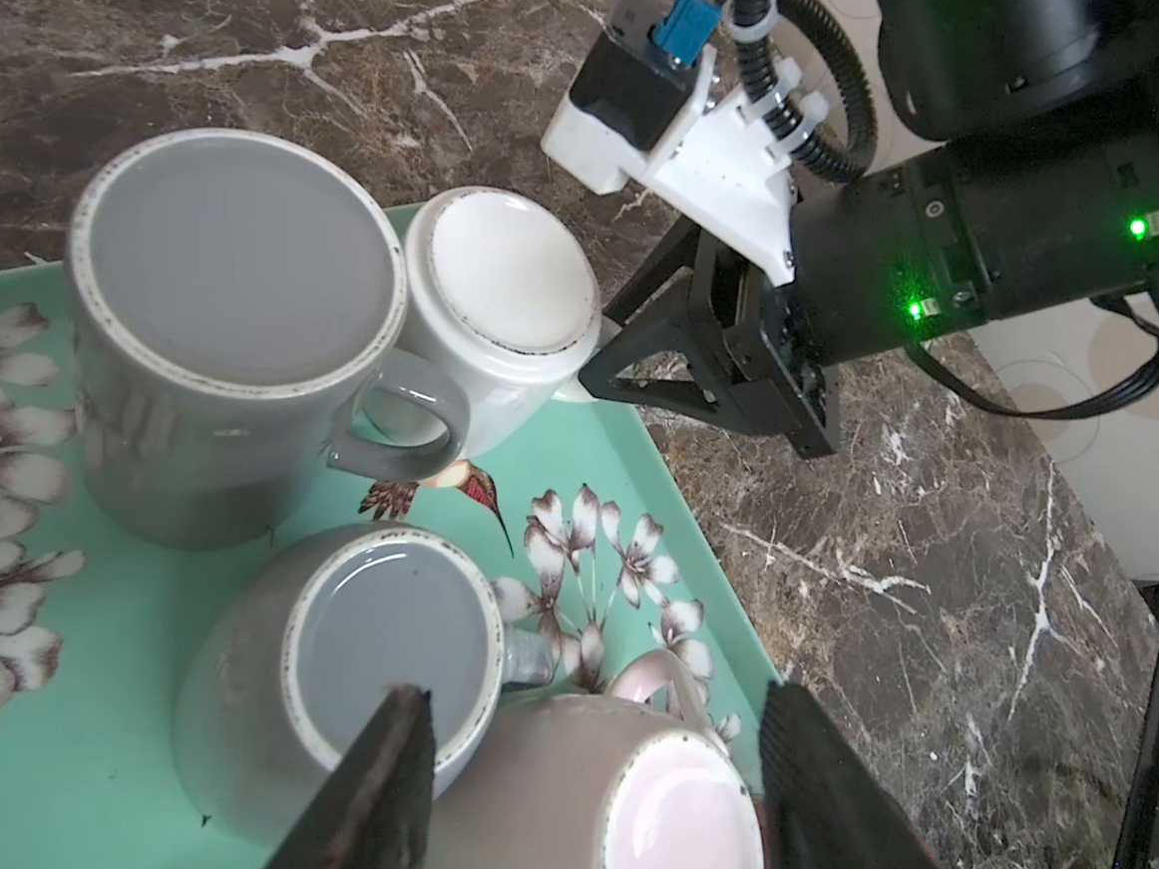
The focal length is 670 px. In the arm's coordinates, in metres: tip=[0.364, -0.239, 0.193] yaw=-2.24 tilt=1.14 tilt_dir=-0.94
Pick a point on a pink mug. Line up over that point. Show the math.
Pink mug: pixel (614, 822)
Going straight down, the gripper lands at: (327, 784)
Error right in the picture ≈ 0.047 m
Error up in the picture ≈ -0.011 m
Picture right, in the arm's axes = (cos(yaw), sin(yaw)) = (cos(-2.24), sin(-2.24)) = (-0.620, -0.784)
Picture up, in the arm's axes = (-sin(yaw), cos(yaw)) = (0.784, -0.620)
Move = error right × picture right + error up × picture up = 0.047 × (-0.620, -0.784) + (-0.011) × (0.784, -0.620) = (-0.038, -0.030) m
Target = tip + move = (0.364, -0.239) + (-0.038, -0.030) = (0.326, -0.269) m
Length of the move = √((-0.038)² + (-0.030)²) = 0.048 m
Lined up already (within 0.02 m)? 0.048 ≥ 0.02, so no
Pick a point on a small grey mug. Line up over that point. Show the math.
Small grey mug: pixel (372, 652)
Going straight down, the gripper lands at: (327, 784)
Error right in the picture ≈ -0.016 m (measured parallel to the ground, though from here the point appears right of the landing spot)
Error up in the picture ≈ 0.019 m
Picture right, in the arm's axes = (cos(yaw), sin(yaw)) = (cos(-2.24), sin(-2.24)) = (-0.620, -0.784)
Picture up, in the arm's axes = (-sin(yaw), cos(yaw)) = (0.784, -0.620)
Move = error right × picture right + error up × picture up = -0.016 × (-0.620, -0.784) + 0.019 × (0.784, -0.620) = (0.025, 0.001) m
Target = tip + move = (0.364, -0.239) + (0.025, 0.001) = (0.389, -0.238) m
Length of the move = √(0.025² + 0.001²) = 0.025 m
Lined up already (within 0.02 m)? 0.025 ≥ 0.02, so no
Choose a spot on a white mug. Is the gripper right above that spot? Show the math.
White mug: pixel (509, 283)
Going straight down, the gripper lands at: (327, 784)
Error right in the picture ≈ 0.015 m
Error up in the picture ≈ 0.145 m
Picture right, in the arm's axes = (cos(yaw), sin(yaw)) = (cos(-2.24), sin(-2.24)) = (-0.620, -0.784)
Picture up, in the arm's axes = (-sin(yaw), cos(yaw)) = (0.784, -0.620)
Move = error right × picture right + error up × picture up = 0.015 × (-0.620, -0.784) + 0.145 × (0.784, -0.620) = (0.104, -0.102) m
Target = tip + move = (0.364, -0.239) + (0.104, -0.102) = (0.468, -0.341) m
Length of the move = √(0.104² + (-0.102)²) = 0.146 m
Lined up (within 0.02 m)? 0.146 ≥ 0.02, so no
